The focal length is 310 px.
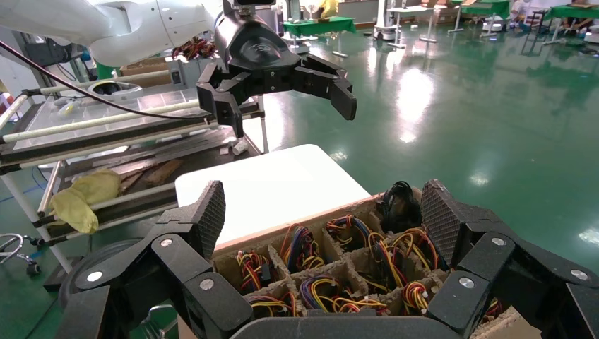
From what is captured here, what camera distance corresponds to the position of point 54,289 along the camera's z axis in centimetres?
169.8

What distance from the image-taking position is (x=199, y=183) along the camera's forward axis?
114.7cm

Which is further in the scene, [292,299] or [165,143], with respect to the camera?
[165,143]

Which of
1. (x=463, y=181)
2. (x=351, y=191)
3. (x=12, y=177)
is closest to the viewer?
(x=351, y=191)

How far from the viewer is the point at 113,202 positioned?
4.811 ft

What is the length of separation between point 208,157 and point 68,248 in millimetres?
908

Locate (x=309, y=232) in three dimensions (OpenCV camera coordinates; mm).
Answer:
(11, 89, 467)

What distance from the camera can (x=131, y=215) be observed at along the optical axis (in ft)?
4.985

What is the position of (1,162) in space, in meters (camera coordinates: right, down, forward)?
(-1.113, -0.038, 1.134)

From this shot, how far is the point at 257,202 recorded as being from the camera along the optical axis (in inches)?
40.23

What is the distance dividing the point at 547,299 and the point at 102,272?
128 millimetres

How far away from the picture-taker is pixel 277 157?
49.60 inches

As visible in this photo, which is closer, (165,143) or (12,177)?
(12,177)

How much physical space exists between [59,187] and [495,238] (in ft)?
6.881

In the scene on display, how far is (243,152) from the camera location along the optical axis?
200.8 centimetres

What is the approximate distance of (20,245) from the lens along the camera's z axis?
1.807 m

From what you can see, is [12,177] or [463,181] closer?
[12,177]

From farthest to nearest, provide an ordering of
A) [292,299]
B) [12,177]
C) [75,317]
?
[12,177], [292,299], [75,317]

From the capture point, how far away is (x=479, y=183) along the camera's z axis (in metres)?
2.239

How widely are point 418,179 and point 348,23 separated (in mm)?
2593

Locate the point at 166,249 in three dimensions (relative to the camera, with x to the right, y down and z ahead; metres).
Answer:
(-0.042, 0.024, 0.095)

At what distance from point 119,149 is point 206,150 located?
0.614 meters

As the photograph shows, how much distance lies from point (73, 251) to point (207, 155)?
2.925ft
